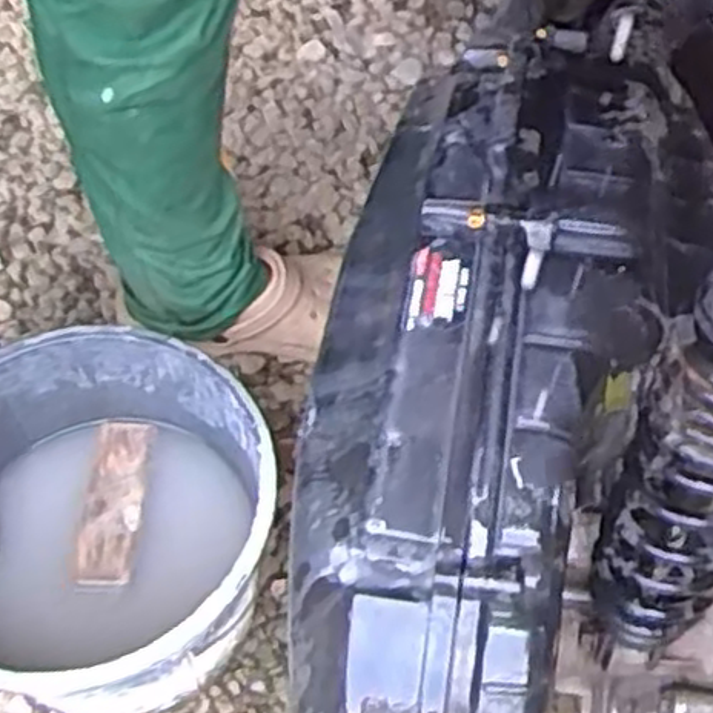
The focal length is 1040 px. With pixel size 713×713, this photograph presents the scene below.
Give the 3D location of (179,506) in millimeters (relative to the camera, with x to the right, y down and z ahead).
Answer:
(-140, 119, 827)

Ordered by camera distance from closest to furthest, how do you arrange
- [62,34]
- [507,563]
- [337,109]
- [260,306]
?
[507,563] < [62,34] < [260,306] < [337,109]

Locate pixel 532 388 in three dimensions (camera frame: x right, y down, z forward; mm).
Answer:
(66, 12, 385)

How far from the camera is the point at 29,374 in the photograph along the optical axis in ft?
2.583

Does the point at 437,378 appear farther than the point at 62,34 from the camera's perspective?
No

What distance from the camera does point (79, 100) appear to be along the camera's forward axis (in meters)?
0.764

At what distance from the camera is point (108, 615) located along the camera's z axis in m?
0.761

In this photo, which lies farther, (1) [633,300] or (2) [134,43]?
(2) [134,43]

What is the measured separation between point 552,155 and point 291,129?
31.02 inches

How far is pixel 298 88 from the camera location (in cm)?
123.8

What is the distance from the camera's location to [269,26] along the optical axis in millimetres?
1307

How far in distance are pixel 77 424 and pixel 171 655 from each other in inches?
10.19

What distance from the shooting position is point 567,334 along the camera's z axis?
1.297 feet

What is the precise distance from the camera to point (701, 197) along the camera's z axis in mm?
487

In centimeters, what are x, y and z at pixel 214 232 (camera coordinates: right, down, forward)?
(-12.4, -10.8, 91.8)

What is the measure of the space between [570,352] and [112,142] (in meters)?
0.507

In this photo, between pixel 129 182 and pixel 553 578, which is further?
pixel 129 182

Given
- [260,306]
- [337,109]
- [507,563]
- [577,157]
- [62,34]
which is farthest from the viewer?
[337,109]

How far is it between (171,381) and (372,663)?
0.468 metres

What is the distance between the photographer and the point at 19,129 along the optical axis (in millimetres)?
1203

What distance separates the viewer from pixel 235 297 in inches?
37.85

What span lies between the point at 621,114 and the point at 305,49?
85.9 centimetres

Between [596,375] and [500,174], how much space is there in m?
0.100
